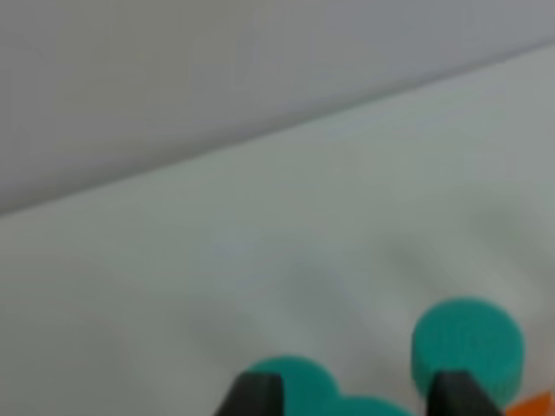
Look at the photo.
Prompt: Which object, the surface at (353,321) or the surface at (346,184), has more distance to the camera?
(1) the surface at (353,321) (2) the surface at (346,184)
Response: 2

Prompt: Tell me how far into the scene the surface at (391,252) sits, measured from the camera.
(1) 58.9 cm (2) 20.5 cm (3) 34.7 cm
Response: 3

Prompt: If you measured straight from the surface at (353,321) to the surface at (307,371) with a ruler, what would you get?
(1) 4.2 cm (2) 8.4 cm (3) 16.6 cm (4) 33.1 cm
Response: 3

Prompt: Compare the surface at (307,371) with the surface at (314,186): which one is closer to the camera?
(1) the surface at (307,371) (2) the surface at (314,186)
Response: 1

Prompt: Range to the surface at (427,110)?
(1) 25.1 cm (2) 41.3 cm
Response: 2

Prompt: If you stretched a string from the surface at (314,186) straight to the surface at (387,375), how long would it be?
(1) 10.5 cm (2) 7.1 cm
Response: 1

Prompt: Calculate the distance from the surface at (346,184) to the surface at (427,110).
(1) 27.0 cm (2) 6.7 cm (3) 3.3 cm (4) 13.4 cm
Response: 2

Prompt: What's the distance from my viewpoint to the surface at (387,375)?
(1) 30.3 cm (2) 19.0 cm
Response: 1

